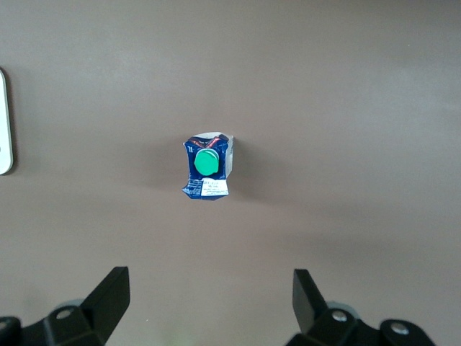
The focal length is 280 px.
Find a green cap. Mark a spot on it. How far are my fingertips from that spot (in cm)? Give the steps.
Where the fingertips would meet: pixel (214, 275), depth ≈ 16.4 cm
Green cap: pixel (207, 158), depth ≈ 34.9 cm
Forward = object depth − fingertip depth = 34.9 − 16.4 = 18.5 cm
Right of the fingertips ≈ -2.1 cm
Down from the fingertips ≈ -8.0 cm
Distance = √(forward² + right² + down²) = √(18.5² + (-2.1)² + (-8.0)²) = 20.3 cm
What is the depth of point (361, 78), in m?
0.516
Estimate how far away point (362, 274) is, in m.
0.586
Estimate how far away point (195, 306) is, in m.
0.613
